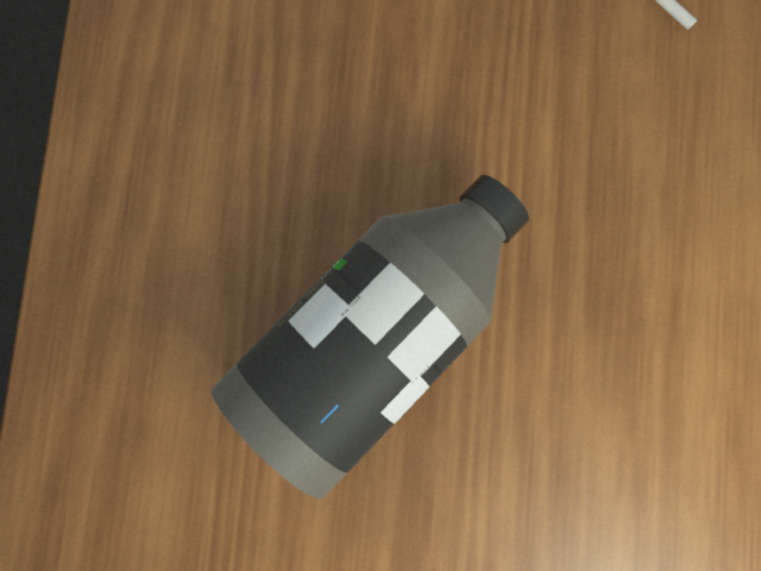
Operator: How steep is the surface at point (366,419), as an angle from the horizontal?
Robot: ~44 degrees
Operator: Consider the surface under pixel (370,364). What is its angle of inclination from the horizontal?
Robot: ~15 degrees
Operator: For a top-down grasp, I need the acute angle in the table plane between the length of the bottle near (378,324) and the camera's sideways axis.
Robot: ~46 degrees
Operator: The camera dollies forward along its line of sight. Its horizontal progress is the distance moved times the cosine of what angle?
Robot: ~83 degrees
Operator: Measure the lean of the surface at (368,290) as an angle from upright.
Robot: ~69 degrees
